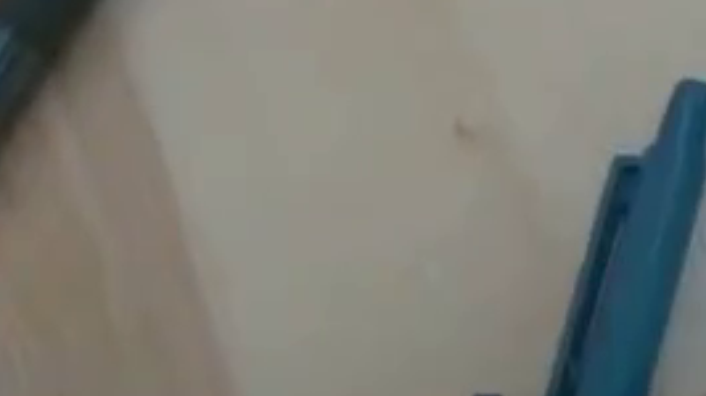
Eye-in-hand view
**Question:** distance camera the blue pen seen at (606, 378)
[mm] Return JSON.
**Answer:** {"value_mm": 100}

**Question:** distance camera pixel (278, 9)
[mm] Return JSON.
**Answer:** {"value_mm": 141}

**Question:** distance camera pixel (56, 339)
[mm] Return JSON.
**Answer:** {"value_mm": 134}

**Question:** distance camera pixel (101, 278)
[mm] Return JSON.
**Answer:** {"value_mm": 135}

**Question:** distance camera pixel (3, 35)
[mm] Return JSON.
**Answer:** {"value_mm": 149}

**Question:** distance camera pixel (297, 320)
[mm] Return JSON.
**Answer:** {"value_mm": 122}

